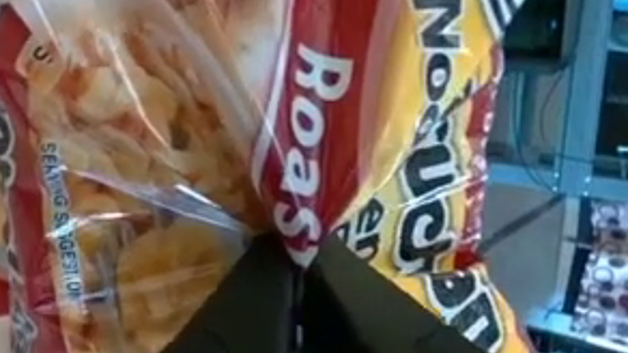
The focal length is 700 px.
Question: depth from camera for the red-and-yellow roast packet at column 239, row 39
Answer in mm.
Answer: 95 millimeters

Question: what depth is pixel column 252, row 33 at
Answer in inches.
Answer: 3.7 inches

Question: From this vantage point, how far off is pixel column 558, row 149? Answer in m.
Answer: 2.911 meters

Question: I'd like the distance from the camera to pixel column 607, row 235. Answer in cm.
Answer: 458.9 centimeters

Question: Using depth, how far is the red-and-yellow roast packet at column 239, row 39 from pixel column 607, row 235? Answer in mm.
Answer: 4859 millimeters

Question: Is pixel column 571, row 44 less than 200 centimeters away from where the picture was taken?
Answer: no

